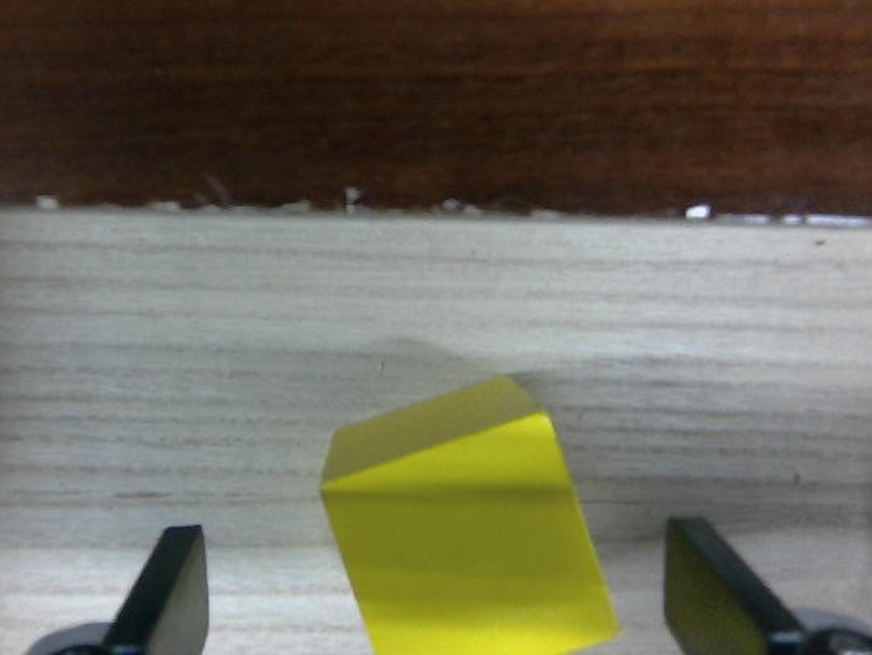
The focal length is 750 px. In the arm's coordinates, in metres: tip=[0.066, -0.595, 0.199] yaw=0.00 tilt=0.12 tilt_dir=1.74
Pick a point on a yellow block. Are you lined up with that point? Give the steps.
Yellow block: pixel (473, 533)
Spot straight below the gripper: (429, 537)
Error right in the picture ≈ 0.007 m
Error up in the picture ≈ 0.008 m
Picture right, in the arm's axes = (cos(yaw), sin(yaw)) = (cos(0.00), sin(0.00)) = (1.000, 0.000)
Picture up, in the arm's axes = (-sin(yaw), cos(yaw)) = (0.000, 1.000)
Move = error right * picture right + error up * picture up = 0.007 * (1.000, 0.000) + 0.008 * (0.000, 1.000) = (0.007, 0.008) m
New position = tip + move = (0.066, -0.595) + (0.007, 0.008) = (0.073, -0.587) m
Length of the move = sqrt(0.007^2 + 0.008^2) = 0.011 m
Lined up (within 0.02 m)? 0.011 < 0.02, so yes
